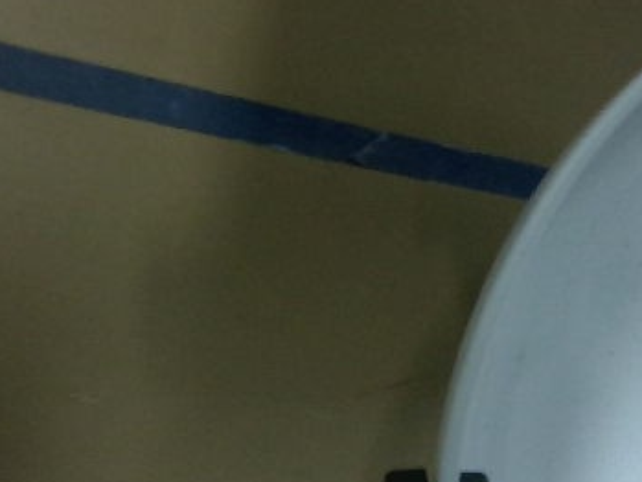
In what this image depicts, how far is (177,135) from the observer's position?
19.7 centimetres

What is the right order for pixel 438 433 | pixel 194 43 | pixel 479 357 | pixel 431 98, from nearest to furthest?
pixel 479 357
pixel 194 43
pixel 431 98
pixel 438 433

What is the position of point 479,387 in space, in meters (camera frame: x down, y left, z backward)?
(0.030, -0.032, -0.174)

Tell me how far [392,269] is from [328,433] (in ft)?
0.159

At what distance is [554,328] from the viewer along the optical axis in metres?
0.182

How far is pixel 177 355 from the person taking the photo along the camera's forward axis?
0.214m

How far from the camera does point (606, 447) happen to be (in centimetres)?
19.3

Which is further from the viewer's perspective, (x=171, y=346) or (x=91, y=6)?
(x=171, y=346)

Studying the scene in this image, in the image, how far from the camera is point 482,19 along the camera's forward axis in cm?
21.0

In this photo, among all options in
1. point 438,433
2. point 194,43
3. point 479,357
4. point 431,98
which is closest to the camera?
point 479,357

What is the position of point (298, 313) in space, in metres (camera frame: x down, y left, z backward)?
(0.019, 0.006, -0.219)

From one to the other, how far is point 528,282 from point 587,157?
0.028 meters

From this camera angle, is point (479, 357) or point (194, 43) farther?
point (194, 43)

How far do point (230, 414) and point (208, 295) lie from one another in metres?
0.034

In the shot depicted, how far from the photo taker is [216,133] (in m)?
0.200

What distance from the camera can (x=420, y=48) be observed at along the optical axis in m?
0.207

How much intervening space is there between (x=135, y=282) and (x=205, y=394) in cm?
3.5

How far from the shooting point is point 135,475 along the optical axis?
22.0cm

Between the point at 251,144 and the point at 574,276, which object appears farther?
the point at 251,144

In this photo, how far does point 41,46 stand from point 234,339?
8.3 centimetres

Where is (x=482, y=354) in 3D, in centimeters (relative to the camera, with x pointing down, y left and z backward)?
(2.3, -3.3, -17.3)

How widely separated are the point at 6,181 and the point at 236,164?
0.166ft

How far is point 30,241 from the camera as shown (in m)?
0.195
